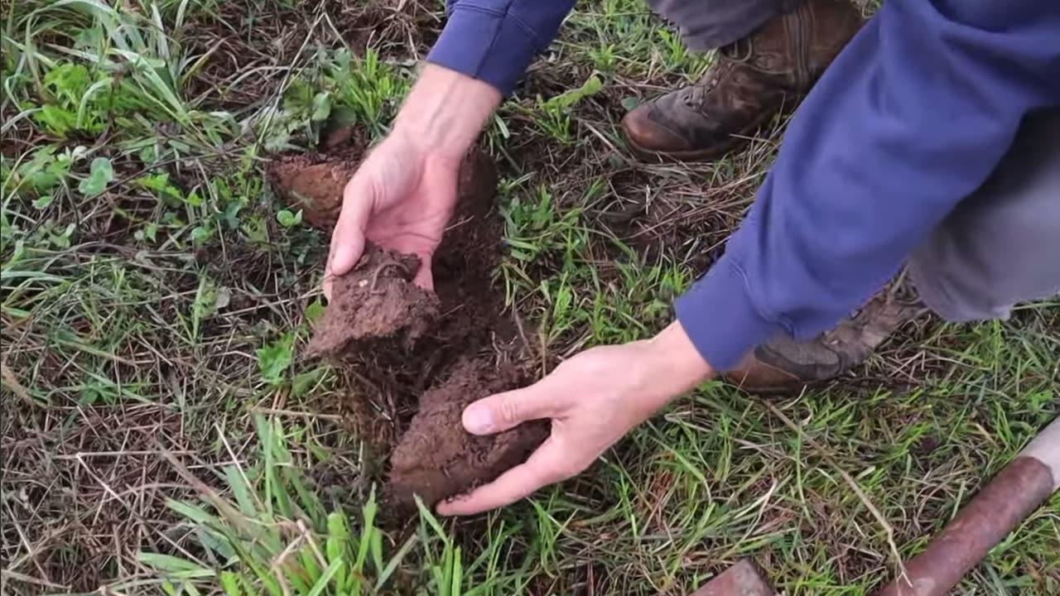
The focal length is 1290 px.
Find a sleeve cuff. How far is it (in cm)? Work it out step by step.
Pixel: (723, 316)
Edge pixels: (708, 271), (735, 364)
Size in pixels = sqrt((735 - 708)**2 + (364 - 271)**2) = 97 px
True size ~ 6.7 cm
Depth = focal length * true size / size in pixels = 1290 * 6.7 / 97 = 89.1 cm
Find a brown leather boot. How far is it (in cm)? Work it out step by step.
Pixel: (827, 347)
Edge pixels: (734, 383), (920, 302)
Size in pixels = sqrt((920 - 734)**2 + (383 - 302)**2) = 203 px
True size ~ 17.8 cm
Depth = focal length * true size / size in pixels = 1290 * 17.8 / 203 = 113.1 cm
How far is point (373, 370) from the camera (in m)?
1.034
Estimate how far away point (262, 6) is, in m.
1.299
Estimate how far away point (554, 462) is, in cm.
97.4
